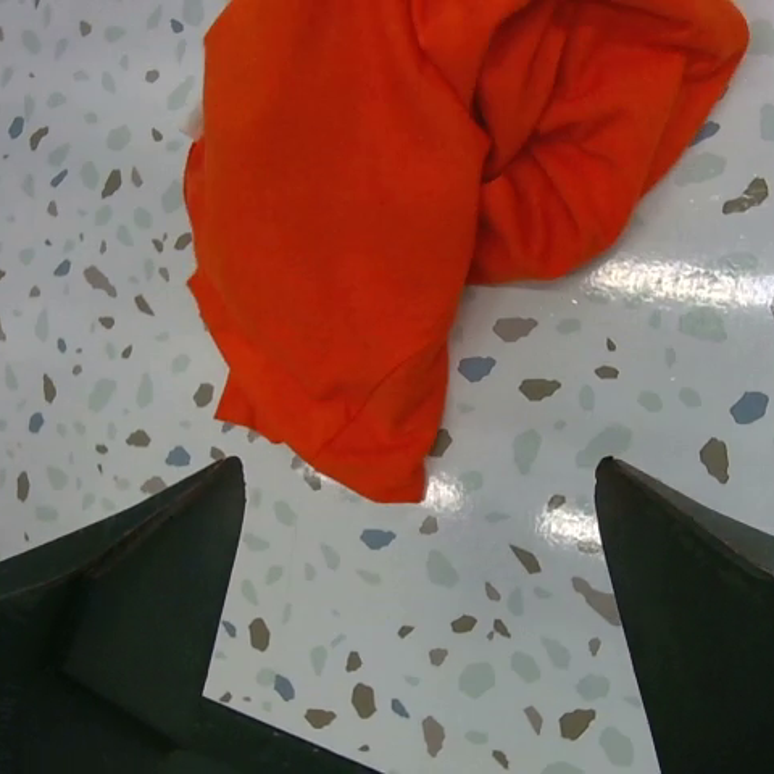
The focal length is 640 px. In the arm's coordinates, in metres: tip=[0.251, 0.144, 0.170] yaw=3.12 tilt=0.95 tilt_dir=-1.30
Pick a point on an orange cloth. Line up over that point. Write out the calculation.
Orange cloth: at (399, 152)
Going straight down, the gripper lands at: (548, 442)
Gap right in the image ~ -0.052 m
Gap up in the image ~ 0.122 m
Image right, in the arm's axes = (cos(yaw), sin(yaw)) = (cos(3.12), sin(3.12)) = (-1.000, 0.022)
Image up, in the arm's axes = (-sin(yaw), cos(yaw)) = (-0.022, -1.000)
Move = gap right * image right + gap up * image up = -0.052 * (-1.000, 0.022) + 0.122 * (-0.022, -1.000) = (0.049, -0.123) m
Target = tip + move = (0.251, 0.144) + (0.049, -0.123) = (0.300, 0.021) m
Distance to move = sqrt(0.049**2 + (-0.123)**2) = 0.132 m
Lined up before moving (within 0.02 m)? 0.132 >= 0.02, so no
